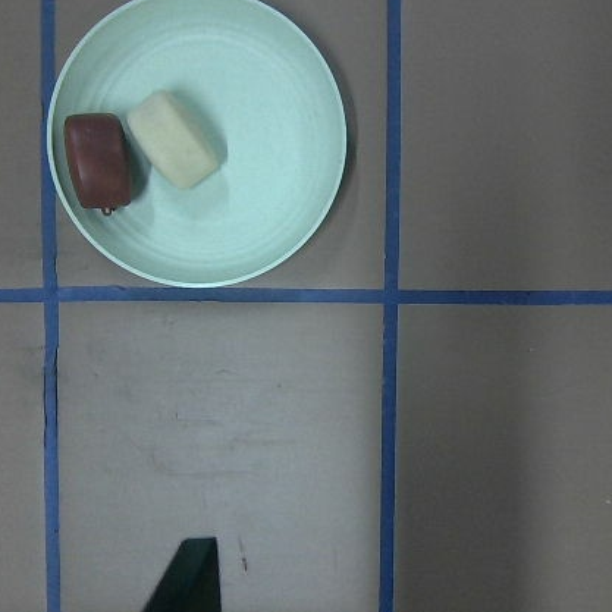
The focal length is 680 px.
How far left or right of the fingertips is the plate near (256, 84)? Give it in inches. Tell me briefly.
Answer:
Close to 3.6 inches to the left.
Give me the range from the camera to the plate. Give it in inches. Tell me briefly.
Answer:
Close to 18.7 inches.
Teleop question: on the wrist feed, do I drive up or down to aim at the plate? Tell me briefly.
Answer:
Up, in the image.
